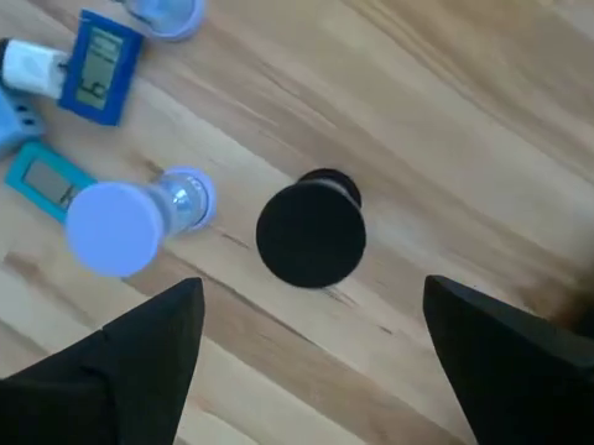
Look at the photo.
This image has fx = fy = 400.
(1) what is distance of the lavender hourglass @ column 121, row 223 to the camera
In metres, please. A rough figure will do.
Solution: I'd say 0.17 metres.
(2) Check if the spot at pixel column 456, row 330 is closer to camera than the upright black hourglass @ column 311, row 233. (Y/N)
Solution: Y
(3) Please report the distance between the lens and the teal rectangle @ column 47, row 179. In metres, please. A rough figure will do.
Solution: Somewhere near 0.27 metres.
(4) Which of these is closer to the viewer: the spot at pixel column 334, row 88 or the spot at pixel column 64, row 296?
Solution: The spot at pixel column 334, row 88, it seems.
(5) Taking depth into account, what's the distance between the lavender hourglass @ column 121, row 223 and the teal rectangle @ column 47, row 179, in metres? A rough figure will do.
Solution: About 0.13 metres.
